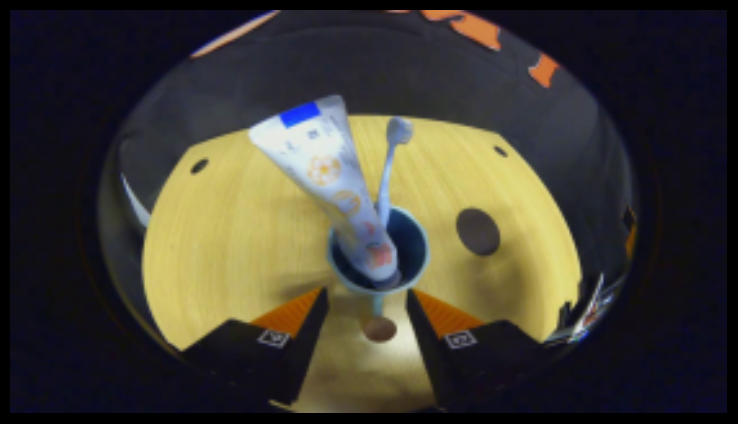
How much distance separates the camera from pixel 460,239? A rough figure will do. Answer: 0.23 metres.
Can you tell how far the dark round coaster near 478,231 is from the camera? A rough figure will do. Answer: 0.24 metres.
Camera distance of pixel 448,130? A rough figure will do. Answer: 0.39 metres.
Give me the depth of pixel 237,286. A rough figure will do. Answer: 0.16 metres.
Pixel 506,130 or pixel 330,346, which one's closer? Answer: Pixel 330,346.
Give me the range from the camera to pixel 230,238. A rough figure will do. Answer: 0.19 metres.
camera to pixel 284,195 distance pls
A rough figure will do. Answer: 0.24 metres.
